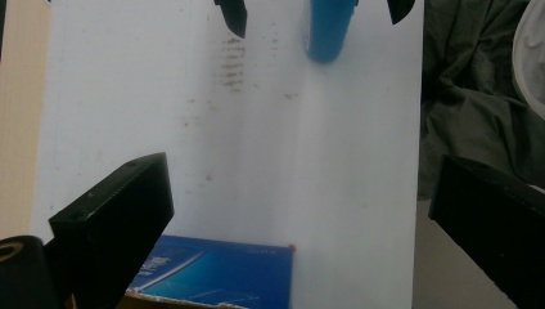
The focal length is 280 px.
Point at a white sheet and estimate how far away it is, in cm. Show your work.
Location: (289, 161)
Edge pixels: (40, 142), (417, 156)
Size in pixels = sqrt((417 - 40)^2 + (156 - 142)^2) = 377 px
Real size: about 49.7 cm
Distance = focal length * real size / size in pixels = 280 * 49.7 / 377 = 36.9 cm
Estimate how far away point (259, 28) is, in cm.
36.4
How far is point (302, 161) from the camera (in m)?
0.350
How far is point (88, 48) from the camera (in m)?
0.381
